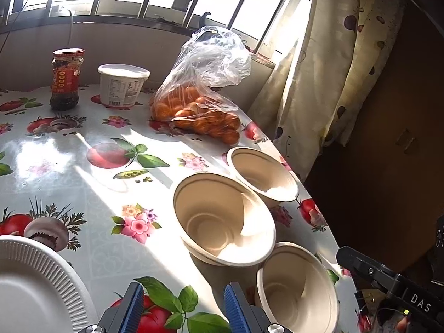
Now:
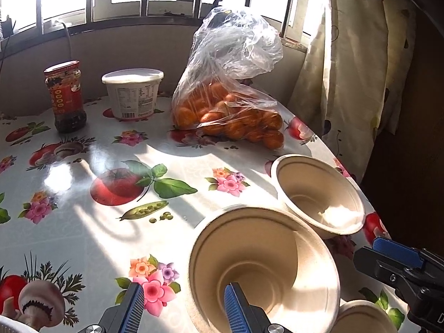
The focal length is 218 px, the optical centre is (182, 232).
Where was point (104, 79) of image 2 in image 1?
[101, 69]
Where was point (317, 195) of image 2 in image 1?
[262, 179]
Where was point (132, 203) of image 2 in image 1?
[121, 168]
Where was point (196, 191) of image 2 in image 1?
[169, 166]
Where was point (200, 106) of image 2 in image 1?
[176, 104]
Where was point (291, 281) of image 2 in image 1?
[239, 229]
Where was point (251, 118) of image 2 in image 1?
[215, 118]
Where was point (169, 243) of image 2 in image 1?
[150, 197]
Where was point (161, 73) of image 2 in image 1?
[148, 73]
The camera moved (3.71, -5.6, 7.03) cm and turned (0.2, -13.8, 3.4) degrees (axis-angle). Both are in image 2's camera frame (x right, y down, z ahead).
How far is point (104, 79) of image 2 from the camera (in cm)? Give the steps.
Same point in image 1: (101, 69)
Lens distortion: too large to triangulate
Depth: about 30.6 cm
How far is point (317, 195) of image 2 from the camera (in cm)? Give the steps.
Same point in image 1: (262, 179)
Lens distortion: too large to triangulate
Depth: about 25.8 cm
